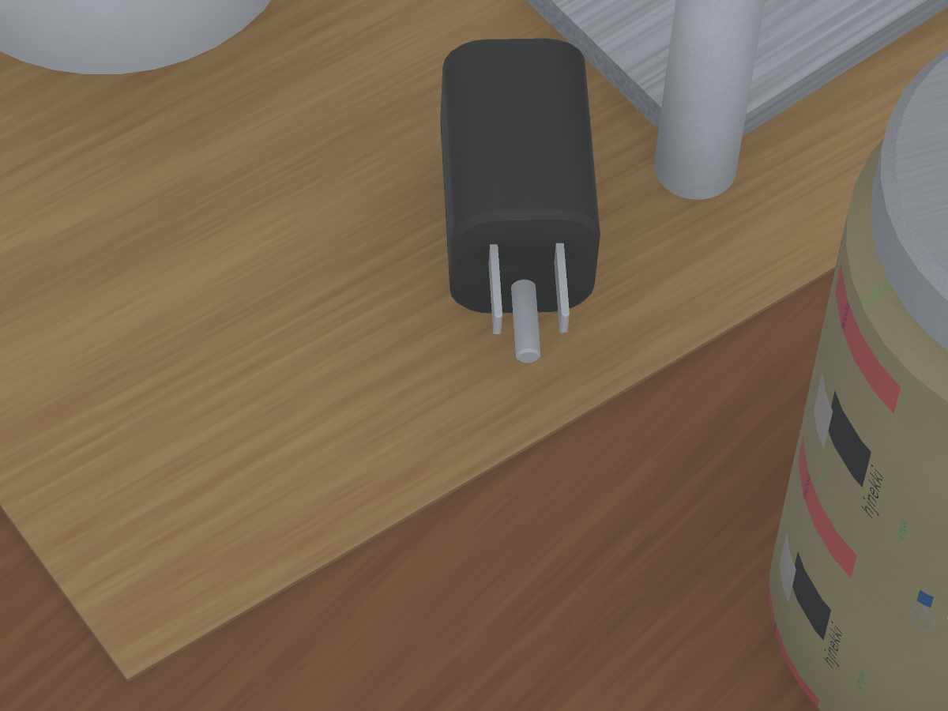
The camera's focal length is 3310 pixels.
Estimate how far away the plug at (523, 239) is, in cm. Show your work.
True size ≈ 6.5 cm
Edge pixels: (512, 38), (530, 362)
Size in the image = √((530 − 512)² + (362 − 38)²) = 324 px
Depth = focal length × true size / size in the image = 3310 × 6.5 / 324 = 66.4 cm
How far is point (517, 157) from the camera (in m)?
0.635
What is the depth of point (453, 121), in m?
0.644
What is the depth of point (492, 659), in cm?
61.3
